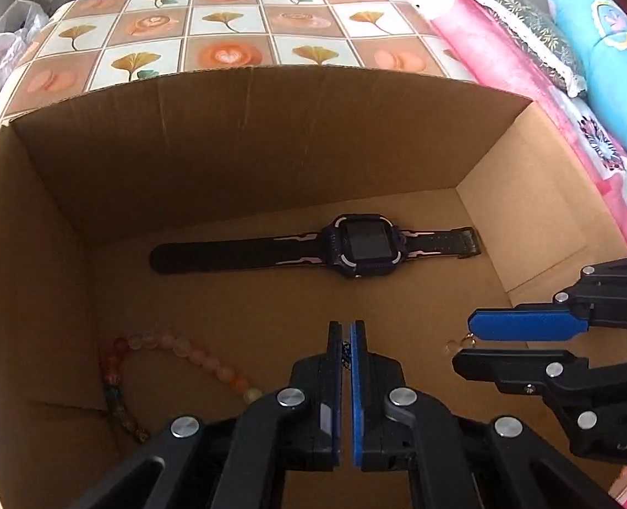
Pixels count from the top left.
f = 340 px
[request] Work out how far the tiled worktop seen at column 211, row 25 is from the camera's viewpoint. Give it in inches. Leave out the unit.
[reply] 12.6
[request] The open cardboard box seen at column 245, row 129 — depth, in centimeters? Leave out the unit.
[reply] 14.8
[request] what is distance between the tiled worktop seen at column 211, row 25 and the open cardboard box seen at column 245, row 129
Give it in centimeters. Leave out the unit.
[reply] 28.7
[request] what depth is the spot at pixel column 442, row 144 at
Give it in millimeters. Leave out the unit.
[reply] 206
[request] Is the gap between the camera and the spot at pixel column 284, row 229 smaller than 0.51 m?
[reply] Yes.
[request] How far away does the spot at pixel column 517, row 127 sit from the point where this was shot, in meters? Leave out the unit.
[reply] 0.195
